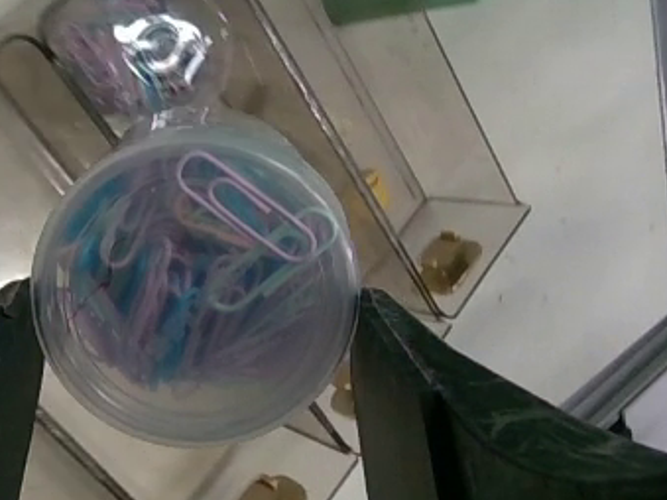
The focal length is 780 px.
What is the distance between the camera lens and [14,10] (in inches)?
11.00

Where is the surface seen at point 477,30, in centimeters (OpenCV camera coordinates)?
(8.5, -13.2, 47.4)

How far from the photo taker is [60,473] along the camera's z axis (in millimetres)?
317

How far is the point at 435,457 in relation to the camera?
92mm

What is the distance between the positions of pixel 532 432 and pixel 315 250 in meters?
0.060

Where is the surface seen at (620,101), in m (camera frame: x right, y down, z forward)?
(0.211, -0.111, 0.600)

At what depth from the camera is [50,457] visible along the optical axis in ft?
1.028

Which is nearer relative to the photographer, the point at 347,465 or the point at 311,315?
the point at 311,315

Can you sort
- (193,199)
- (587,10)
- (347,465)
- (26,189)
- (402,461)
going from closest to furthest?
(402,461) < (193,199) < (26,189) < (347,465) < (587,10)

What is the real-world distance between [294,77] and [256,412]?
19.6 cm

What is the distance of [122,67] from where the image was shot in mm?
263

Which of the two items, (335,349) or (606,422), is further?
(606,422)

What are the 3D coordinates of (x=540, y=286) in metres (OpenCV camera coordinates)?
(0.139, 0.024, 0.552)

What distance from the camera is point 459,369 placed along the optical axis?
0.104 metres

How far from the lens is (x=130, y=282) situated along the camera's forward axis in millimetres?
129

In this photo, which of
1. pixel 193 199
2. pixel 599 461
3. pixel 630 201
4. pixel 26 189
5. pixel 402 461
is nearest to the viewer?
pixel 599 461

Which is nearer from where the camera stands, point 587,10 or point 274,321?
point 274,321

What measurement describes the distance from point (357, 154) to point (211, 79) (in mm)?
138

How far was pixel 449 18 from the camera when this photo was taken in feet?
1.495

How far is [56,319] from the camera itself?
5.07 inches

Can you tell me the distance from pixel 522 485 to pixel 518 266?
0.477 meters

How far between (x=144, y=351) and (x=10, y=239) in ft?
0.607

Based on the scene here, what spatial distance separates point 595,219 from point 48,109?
425 mm
